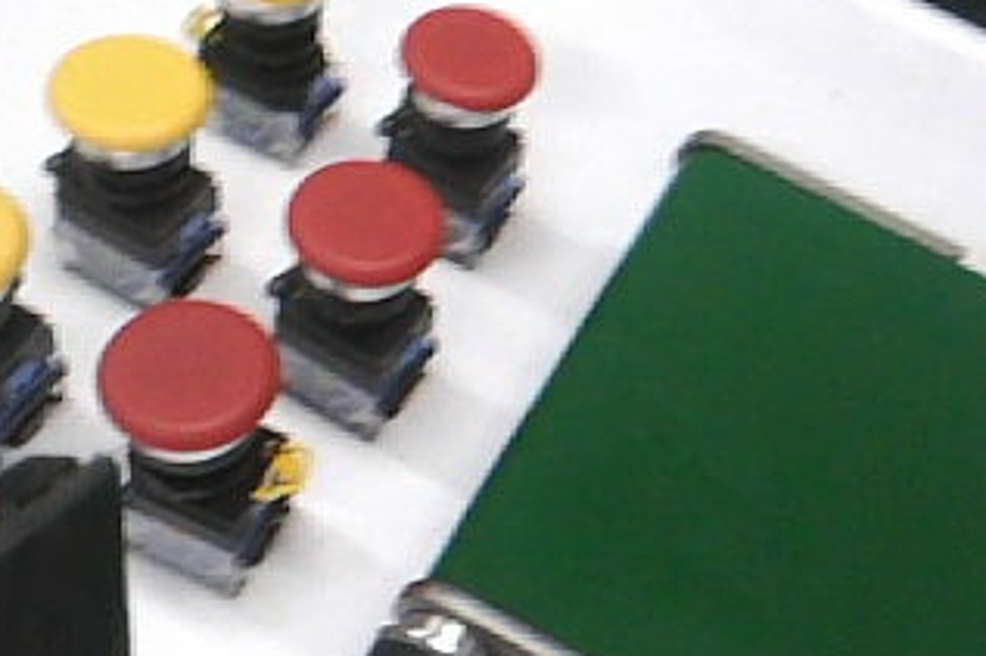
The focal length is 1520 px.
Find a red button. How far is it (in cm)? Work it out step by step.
Pixel: (188, 371)
Edge pixels: (101, 376), (278, 376)
Size in pixels = 278 − 101 = 177 px
Physical size ≈ 3.6 cm
Depth = focal length × physical size / size in pixels = 1520 × 3.6 / 177 = 30.9 cm
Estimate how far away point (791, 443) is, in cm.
35.7
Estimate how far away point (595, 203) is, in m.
0.48
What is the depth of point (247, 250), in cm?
43.8
